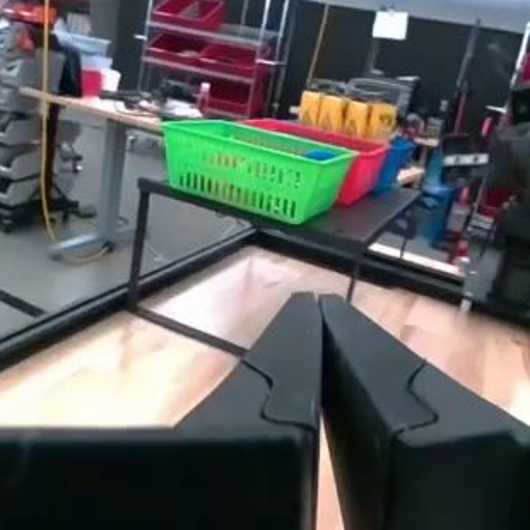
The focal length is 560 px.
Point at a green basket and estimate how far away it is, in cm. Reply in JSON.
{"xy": [241, 164], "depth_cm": 45.2}
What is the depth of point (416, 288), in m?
0.76
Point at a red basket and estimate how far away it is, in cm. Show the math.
Pixel: (192, 11)
Endpoints: (157, 5), (223, 17)
Apparent size = sqrt((223 - 157)**2 + (17 - 5)**2) = 67 px
Actual size ~ 60.0 cm
Distance = focal length * actual size / apparent size = 560 * 60.0 / 67 = 501.5 cm
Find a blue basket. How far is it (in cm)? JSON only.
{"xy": [402, 146], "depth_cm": 67.7}
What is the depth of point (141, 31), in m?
4.98
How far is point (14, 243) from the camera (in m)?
2.77
